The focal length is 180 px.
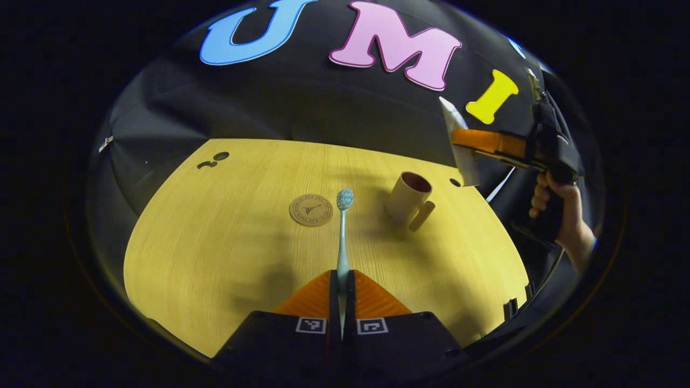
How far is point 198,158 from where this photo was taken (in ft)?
1.306

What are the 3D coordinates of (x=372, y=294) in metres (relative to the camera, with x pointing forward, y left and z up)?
(0.093, -0.018, -0.070)

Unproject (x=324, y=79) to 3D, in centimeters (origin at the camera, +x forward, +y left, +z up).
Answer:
(36.5, 5.1, 36.2)

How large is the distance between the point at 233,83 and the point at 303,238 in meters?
0.521

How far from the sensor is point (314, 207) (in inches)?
14.15

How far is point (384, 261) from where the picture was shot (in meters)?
0.285

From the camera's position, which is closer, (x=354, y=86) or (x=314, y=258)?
(x=314, y=258)

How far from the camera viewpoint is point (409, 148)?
585 millimetres

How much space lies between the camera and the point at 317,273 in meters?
0.249

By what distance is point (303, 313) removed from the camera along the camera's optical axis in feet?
0.230

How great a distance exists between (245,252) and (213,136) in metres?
0.515

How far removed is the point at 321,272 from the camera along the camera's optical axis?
9.87 inches

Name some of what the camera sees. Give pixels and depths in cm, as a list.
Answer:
- cup (407, 200): 32.4 cm
- table (215, 243): 23.8 cm
- toothbrush (343, 237): 15.1 cm
- coaster (310, 209): 35.1 cm

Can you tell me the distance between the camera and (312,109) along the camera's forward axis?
1.475 feet

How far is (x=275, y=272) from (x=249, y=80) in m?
0.540

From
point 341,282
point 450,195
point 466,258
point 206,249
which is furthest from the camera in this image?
point 450,195

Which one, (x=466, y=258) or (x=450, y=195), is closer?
(x=466, y=258)

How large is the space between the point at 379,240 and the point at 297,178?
0.263 m
